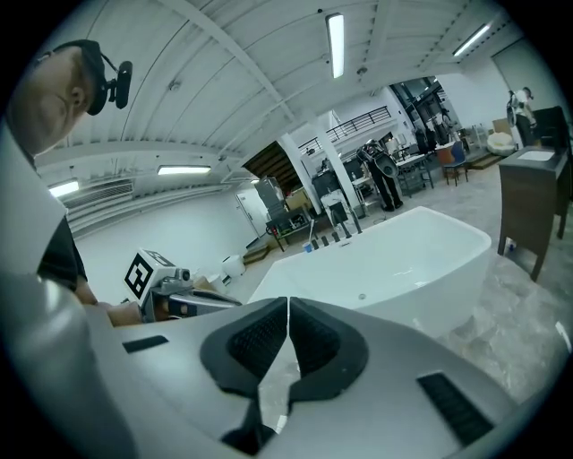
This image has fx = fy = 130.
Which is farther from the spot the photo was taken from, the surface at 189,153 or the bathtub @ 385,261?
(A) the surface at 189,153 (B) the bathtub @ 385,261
A
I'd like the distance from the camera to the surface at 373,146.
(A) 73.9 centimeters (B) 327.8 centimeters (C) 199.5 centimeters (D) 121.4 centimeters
C
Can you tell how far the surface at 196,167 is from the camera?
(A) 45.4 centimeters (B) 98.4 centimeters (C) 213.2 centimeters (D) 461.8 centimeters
C
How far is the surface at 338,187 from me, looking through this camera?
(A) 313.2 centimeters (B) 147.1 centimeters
A
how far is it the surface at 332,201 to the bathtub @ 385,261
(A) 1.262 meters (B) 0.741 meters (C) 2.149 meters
C
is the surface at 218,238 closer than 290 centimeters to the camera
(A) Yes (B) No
B
